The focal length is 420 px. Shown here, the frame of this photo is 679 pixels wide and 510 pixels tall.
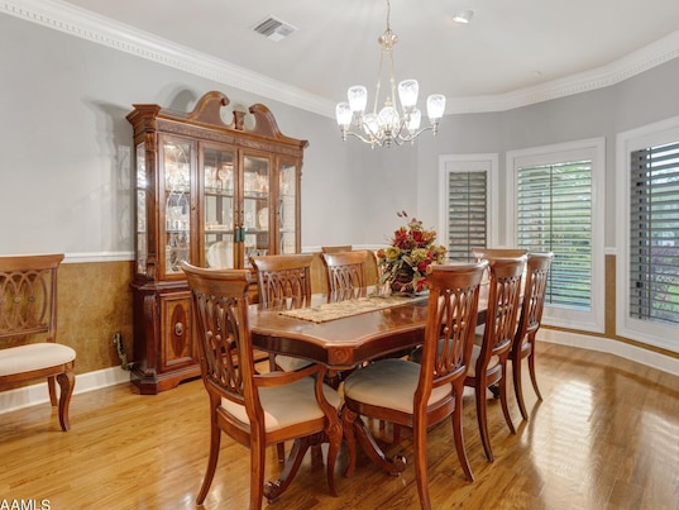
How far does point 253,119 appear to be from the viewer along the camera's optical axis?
4353 millimetres

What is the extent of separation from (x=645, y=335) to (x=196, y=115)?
173 inches

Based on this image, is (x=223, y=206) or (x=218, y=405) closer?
(x=218, y=405)

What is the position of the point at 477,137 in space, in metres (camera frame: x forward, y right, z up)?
(5.04, 1.63, 1.39)

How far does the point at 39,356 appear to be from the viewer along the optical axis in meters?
2.49

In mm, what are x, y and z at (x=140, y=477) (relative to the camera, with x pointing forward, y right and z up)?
(2085, -979, -1098)

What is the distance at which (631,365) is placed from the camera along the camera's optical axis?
3.82 m

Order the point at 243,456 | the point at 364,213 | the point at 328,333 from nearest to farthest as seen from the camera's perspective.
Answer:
the point at 328,333 → the point at 243,456 → the point at 364,213

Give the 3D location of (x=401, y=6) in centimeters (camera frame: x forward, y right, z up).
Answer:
(301, 44, 175)

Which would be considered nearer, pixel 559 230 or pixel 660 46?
pixel 660 46

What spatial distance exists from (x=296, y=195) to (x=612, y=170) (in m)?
3.15

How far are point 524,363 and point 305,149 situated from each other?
320cm

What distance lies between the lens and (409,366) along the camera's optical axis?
7.34 feet

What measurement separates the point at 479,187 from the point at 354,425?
12.2 feet

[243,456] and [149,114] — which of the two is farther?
[149,114]

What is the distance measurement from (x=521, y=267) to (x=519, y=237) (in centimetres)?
276

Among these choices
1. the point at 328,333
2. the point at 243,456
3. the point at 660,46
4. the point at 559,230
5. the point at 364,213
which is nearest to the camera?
the point at 328,333

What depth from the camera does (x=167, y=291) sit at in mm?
3245

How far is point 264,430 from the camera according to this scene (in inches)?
63.7

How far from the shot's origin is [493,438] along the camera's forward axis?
8.13ft

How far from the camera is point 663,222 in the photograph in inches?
146

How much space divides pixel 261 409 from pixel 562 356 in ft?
11.6

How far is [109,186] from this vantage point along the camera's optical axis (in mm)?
3335
